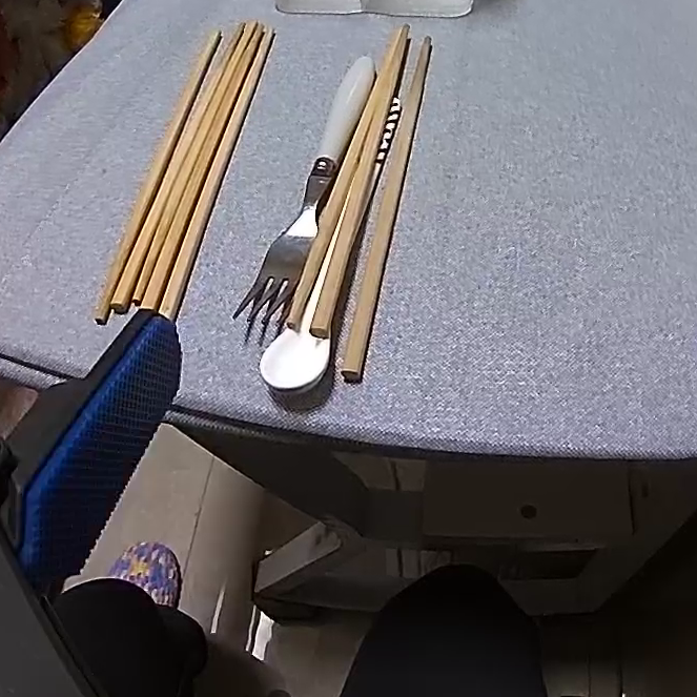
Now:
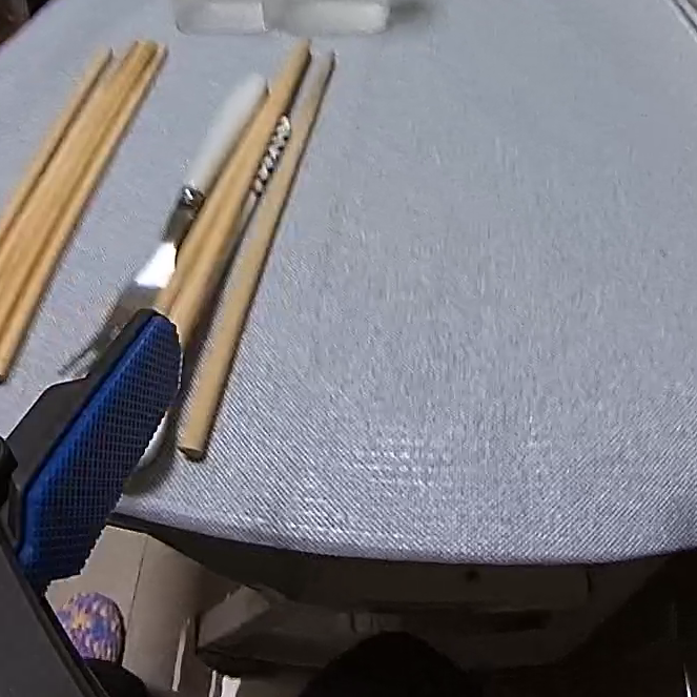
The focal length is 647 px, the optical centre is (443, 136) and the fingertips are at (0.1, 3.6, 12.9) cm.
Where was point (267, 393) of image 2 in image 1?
[408, 327]
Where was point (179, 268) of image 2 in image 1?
[321, 228]
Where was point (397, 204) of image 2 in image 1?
[499, 173]
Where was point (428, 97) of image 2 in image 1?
[515, 78]
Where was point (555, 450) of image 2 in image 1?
[636, 370]
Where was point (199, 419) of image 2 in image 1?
[354, 349]
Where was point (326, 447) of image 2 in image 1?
[460, 368]
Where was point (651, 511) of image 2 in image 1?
out of view
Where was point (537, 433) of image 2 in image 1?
[623, 357]
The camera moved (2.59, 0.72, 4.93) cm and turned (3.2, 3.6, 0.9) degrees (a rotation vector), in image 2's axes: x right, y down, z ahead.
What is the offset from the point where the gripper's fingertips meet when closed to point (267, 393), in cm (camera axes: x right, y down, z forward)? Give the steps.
Same point in image 1: (408, 327)
Lens distortion: too large to triangulate
Depth: about 17.6 cm
Right of the camera: about -5.2 cm
Down from the camera: about 7.6 cm
From the fingertips = (right, down, depth) - fingertips = (-5.2, 7.6, 17.6) - (0.1, 3.6, 12.9) = (-5.3, 4.0, 4.7) cm
If I closed now, would that point be between the fingertips? no
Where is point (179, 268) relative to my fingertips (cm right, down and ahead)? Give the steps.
Same point in image 1: (321, 228)
Lens distortion: too large to triangulate
Depth: about 20.5 cm
Right of the camera: about -9.0 cm
Down from the camera: about 4.5 cm
From the fingertips = (right, down, depth) - fingertips = (-9.0, 4.5, 20.5) - (0.1, 3.6, 12.9) = (-9.1, 0.9, 7.6) cm
If I closed now, would that point be between the fingertips? no
